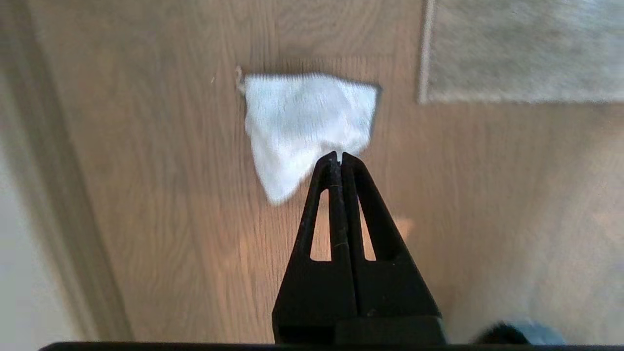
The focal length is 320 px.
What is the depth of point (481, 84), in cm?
36.6
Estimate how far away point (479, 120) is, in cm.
39.1
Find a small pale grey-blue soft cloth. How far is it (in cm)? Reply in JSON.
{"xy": [302, 122], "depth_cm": 31.3}
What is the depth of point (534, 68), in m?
0.360
